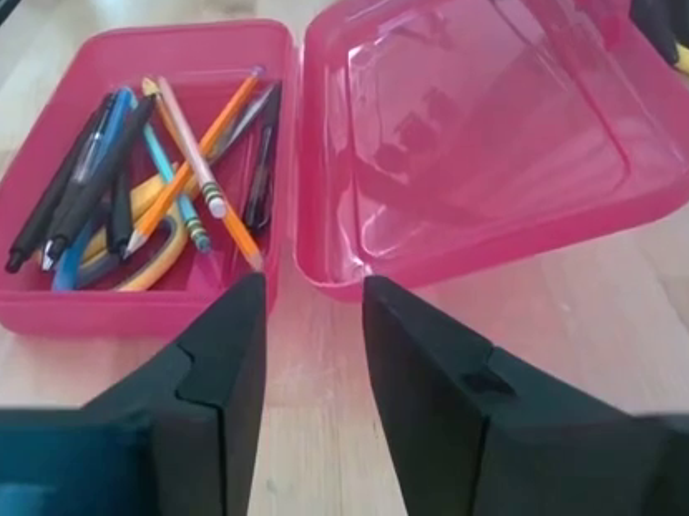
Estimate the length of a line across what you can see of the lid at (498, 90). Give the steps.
Physical span ≈ 14.5 cm
Opposite edges: (289, 149), (652, 48)
Apparent span = √((652 − 289)² + (149 − 48)²) = 377 px
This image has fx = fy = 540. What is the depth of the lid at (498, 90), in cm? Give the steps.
Distance = focal length × physical span ÷ apparent span = 540 × 14.5 ÷ 377 = 20.8 cm
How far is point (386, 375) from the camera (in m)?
0.091
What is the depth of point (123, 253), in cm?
24.1
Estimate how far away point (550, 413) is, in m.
0.058
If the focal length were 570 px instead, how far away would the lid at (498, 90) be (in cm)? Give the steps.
Distance = focal length × physical span ÷ apparent span = 570 × 14.5 ÷ 377 = 21.9 cm
